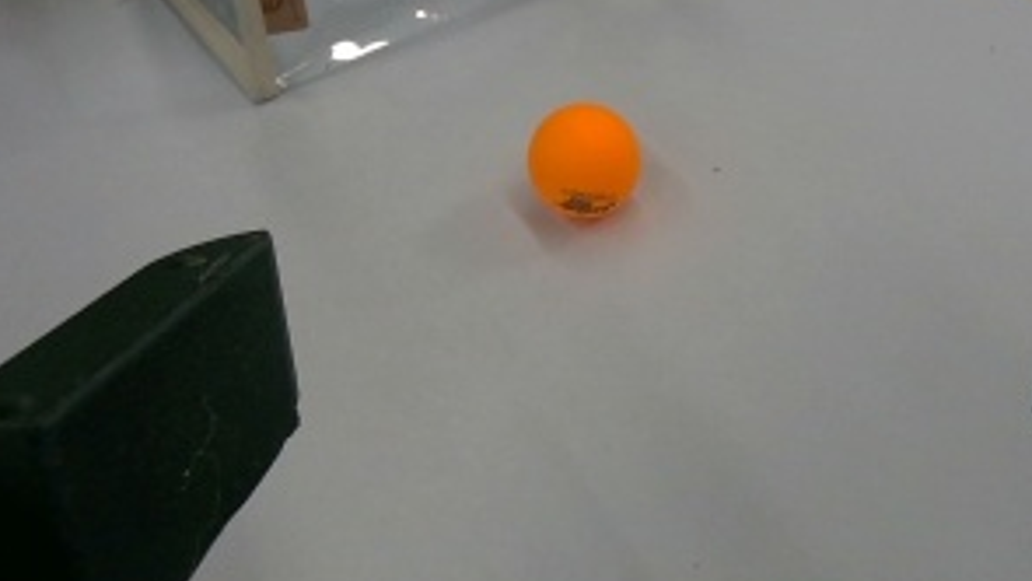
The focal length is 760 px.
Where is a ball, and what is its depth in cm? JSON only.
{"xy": [585, 162], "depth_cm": 25.4}
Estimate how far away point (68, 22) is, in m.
0.370
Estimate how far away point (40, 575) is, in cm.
5.6
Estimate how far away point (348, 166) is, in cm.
29.9
